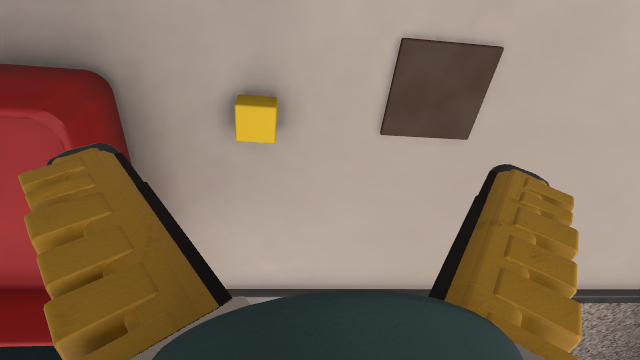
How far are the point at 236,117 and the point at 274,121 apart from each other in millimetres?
32

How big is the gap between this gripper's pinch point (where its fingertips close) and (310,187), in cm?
25.6

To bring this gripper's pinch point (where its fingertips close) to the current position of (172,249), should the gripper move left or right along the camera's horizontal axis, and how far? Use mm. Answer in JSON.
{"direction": "left", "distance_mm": 28}

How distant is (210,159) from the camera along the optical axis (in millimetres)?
344

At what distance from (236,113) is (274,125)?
0.108ft

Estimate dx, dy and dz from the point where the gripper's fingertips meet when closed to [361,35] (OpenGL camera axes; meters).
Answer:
(0.036, 0.122, -0.167)

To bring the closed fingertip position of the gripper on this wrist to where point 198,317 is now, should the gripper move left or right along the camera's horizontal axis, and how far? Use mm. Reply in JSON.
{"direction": "left", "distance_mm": 18}

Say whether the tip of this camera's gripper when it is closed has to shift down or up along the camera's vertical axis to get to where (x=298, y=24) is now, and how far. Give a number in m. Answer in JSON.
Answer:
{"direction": "up", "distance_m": 0.127}

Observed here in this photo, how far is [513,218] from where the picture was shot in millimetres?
91

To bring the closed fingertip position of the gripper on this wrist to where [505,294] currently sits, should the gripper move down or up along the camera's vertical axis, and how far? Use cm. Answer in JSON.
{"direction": "down", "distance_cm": 1.9}

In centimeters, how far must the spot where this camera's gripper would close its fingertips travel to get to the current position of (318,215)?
28.3

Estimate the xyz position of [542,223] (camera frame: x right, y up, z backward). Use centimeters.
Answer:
(5.7, -1.1, -8.9)

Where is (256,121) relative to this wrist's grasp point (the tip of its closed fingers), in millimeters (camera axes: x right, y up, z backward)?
(-52, 54, -179)

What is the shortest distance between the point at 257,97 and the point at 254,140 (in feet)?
0.122

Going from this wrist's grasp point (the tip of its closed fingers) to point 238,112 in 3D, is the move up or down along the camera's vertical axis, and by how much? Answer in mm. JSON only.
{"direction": "up", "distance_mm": 60}

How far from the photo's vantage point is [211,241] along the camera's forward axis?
16.16 inches

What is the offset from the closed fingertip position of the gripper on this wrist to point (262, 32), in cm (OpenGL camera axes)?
(-4.3, 12.1, -16.0)

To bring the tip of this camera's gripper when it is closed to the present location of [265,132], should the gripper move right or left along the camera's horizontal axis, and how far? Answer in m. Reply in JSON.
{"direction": "left", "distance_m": 0.045}

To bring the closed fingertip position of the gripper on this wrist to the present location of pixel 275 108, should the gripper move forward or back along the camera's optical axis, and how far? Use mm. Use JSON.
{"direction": "forward", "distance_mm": 174}

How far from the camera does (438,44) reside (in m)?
0.290
